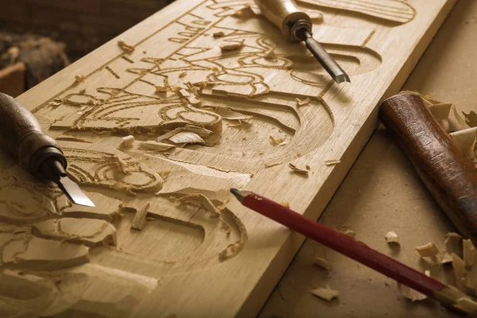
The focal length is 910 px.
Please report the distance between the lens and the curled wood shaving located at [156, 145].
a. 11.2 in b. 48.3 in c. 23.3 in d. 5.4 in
c.

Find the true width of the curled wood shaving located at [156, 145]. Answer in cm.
0.6 cm

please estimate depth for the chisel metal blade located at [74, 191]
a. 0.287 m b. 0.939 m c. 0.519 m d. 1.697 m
c.

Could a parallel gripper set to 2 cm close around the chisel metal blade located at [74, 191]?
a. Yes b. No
a.

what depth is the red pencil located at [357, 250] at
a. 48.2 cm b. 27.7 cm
a.

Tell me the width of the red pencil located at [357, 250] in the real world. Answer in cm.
0.8 cm

